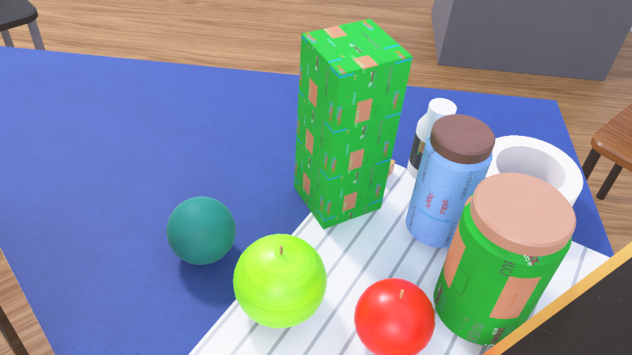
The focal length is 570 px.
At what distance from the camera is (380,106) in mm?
522

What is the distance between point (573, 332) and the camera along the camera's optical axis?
423 millimetres

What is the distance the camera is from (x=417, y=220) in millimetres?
585

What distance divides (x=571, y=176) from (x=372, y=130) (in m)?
0.247

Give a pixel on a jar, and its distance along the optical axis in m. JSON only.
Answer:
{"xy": [502, 256], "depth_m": 0.435}

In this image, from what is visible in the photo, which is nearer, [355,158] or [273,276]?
[273,276]

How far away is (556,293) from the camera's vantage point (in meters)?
0.569

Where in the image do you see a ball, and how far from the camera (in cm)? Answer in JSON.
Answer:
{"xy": [201, 230], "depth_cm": 52.5}

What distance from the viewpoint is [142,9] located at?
2692 mm

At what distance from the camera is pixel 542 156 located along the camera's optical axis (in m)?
0.655

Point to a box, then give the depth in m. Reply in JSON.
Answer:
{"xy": [348, 118], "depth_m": 0.512}

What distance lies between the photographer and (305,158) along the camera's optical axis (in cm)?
59.4

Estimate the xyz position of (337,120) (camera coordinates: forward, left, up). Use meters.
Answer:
(0.507, -0.019, 0.051)

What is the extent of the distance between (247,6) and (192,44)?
42.6 centimetres

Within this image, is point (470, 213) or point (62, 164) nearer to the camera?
point (470, 213)

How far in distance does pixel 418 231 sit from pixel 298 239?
14.8cm

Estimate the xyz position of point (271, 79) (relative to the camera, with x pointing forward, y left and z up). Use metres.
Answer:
(0.805, 0.063, 0.138)

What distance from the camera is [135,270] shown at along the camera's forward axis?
0.560m

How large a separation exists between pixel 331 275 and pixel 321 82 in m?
0.193
